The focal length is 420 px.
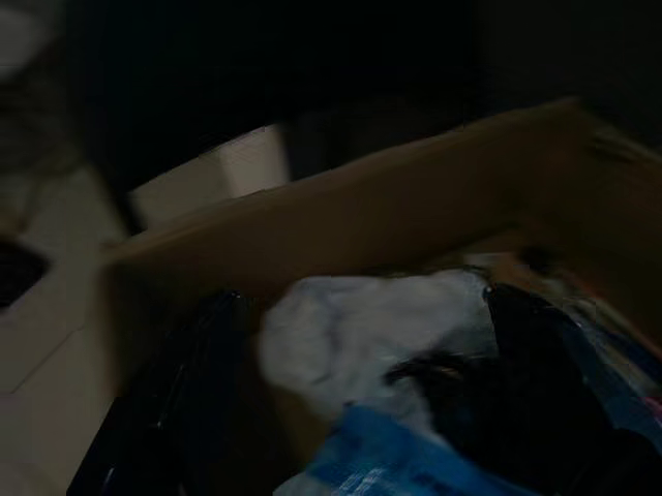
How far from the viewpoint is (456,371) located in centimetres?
28.5

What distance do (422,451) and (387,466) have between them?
0.023 m

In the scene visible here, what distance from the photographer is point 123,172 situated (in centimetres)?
35.0

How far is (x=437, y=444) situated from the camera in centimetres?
25.6

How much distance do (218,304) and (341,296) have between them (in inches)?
11.54

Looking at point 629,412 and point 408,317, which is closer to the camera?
point 629,412

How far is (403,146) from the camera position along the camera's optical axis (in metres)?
0.346

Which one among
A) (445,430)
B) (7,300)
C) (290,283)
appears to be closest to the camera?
(445,430)

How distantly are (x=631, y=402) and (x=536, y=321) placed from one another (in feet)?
0.070

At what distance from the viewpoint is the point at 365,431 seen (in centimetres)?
28.0

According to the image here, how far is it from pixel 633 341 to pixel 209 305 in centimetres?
45.2

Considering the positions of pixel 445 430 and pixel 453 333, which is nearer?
pixel 445 430

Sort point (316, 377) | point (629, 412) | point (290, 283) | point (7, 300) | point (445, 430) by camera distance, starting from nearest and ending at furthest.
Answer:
point (629, 412) < point (445, 430) < point (316, 377) < point (290, 283) < point (7, 300)

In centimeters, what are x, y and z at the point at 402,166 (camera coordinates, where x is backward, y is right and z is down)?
(-33.8, 5.3, -6.3)

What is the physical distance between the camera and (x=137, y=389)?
0.232 feet

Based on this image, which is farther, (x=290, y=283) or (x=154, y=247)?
(x=290, y=283)

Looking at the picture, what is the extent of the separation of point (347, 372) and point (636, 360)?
0.285 metres

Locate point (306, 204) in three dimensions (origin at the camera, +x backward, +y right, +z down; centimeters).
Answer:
(-31.6, -2.2, -3.1)

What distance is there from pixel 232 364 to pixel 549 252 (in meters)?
0.460

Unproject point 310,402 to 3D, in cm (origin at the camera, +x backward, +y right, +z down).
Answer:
(-31.9, -1.9, 11.8)

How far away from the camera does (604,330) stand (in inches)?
16.48

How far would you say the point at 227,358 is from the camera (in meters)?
0.093

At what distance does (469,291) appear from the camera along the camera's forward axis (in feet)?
1.130
